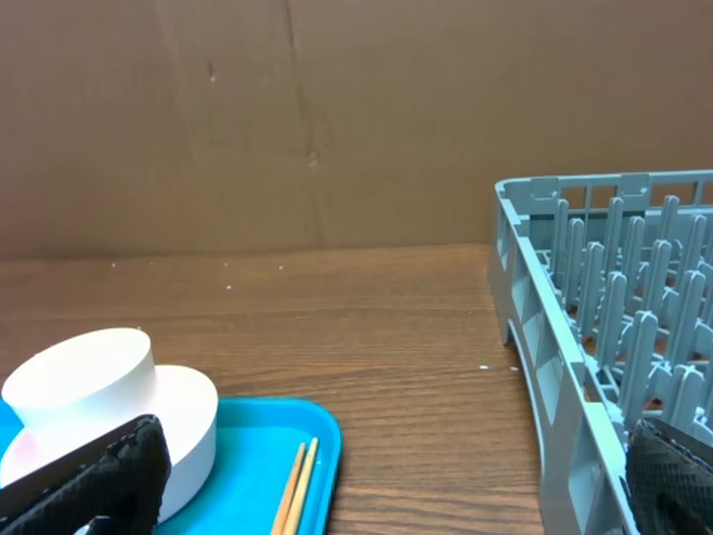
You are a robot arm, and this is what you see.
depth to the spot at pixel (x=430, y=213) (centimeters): 62.5
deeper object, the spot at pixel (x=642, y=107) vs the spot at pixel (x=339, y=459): spot at pixel (x=642, y=107)
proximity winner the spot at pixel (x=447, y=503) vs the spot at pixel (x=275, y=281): spot at pixel (x=447, y=503)
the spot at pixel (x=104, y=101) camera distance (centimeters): 61.3
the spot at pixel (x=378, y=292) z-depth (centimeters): 54.4
